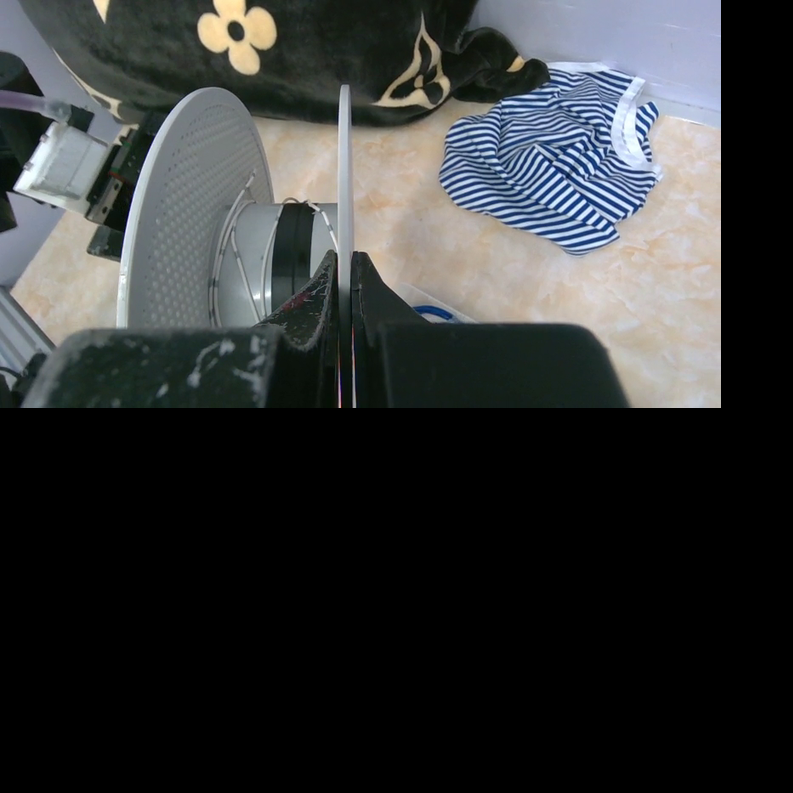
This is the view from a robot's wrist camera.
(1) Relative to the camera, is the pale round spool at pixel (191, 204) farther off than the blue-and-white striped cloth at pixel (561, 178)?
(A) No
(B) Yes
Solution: A
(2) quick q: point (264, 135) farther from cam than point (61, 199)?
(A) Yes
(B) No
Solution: A
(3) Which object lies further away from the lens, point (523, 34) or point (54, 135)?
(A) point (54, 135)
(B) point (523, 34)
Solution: B
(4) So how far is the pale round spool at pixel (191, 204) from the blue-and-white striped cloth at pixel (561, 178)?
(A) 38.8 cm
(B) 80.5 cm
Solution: A
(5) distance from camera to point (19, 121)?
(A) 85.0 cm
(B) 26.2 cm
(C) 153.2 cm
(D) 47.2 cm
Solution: B
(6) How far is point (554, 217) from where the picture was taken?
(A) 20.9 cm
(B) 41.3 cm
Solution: B
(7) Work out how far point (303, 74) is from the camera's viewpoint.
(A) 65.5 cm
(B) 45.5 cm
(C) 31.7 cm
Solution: B
